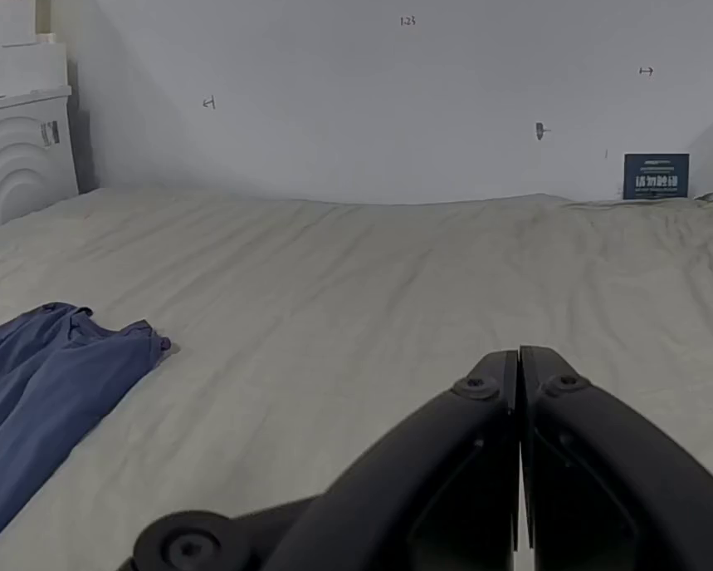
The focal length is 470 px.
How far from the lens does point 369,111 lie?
1188mm

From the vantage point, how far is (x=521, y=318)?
0.624 meters

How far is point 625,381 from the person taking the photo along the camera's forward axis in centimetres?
46.5

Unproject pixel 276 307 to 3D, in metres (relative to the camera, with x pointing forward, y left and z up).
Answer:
(0.741, 0.123, -0.036)

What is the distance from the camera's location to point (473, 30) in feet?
3.283

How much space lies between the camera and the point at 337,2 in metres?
1.093

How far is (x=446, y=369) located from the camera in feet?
1.828

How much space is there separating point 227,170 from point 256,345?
3.028 ft

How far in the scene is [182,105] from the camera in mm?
1404

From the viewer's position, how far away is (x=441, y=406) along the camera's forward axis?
0.090 metres

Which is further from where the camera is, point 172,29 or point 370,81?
point 172,29

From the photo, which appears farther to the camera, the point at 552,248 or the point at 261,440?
the point at 552,248

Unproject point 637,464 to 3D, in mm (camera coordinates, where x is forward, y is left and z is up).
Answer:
(62, -39, -30)

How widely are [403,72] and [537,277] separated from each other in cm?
67.8

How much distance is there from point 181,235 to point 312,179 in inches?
17.00

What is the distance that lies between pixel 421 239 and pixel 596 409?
0.867m

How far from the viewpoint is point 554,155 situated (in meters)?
1.064

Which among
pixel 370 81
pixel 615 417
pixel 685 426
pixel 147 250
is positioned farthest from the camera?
pixel 370 81

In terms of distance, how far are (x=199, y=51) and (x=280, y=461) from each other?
1.256 metres

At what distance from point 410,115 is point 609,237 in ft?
1.981

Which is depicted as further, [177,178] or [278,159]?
[177,178]

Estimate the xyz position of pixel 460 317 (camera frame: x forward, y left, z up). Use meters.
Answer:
(0.654, -0.141, -0.047)

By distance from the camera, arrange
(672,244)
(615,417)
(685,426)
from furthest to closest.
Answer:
(672,244), (685,426), (615,417)
